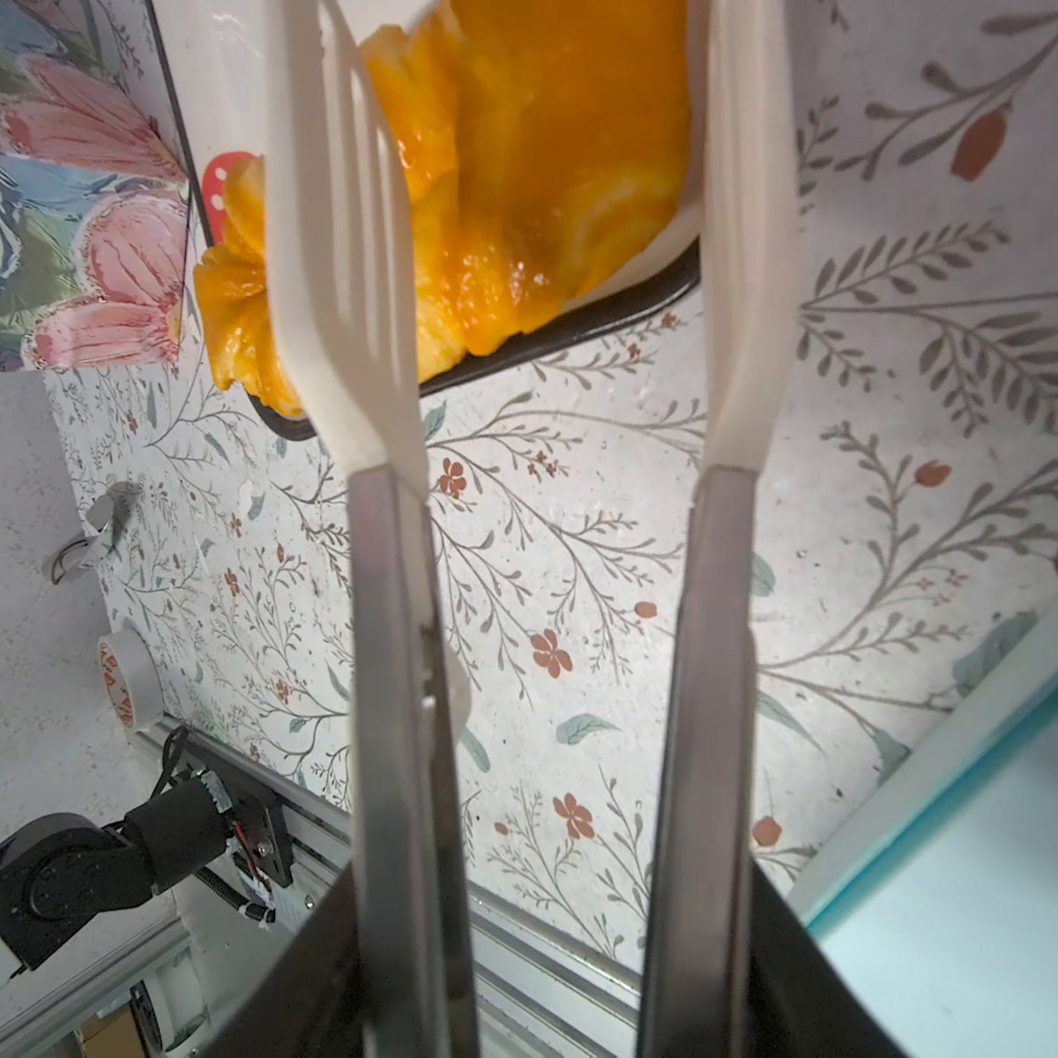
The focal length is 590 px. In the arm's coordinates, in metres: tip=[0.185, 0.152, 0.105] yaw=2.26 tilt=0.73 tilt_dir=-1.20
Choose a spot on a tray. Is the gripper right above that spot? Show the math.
Tray: at (211, 38)
Spot straight below the gripper: (768, 640)
Error right in the picture: about -0.261 m
Error up in the picture: about 0.198 m
Picture right, in the arm's axes = (cos(yaw), sin(yaw)) = (cos(2.26), sin(2.26)) = (-0.636, 0.772)
Picture up, in the arm's axes = (-sin(yaw), cos(yaw)) = (-0.772, -0.636)
Move = error right * picture right + error up * picture up = -0.261 * (-0.636, 0.772) + 0.198 * (-0.772, -0.636) = (0.013, -0.327) m
Goal = tip + move = (0.185, 0.152) + (0.013, -0.327) = (0.198, -0.175) m
Length of the move = sqrt(0.013^2 + (-0.327)^2) = 0.327 m
Lined up (within 0.02 m)? 0.327 >= 0.02, so no
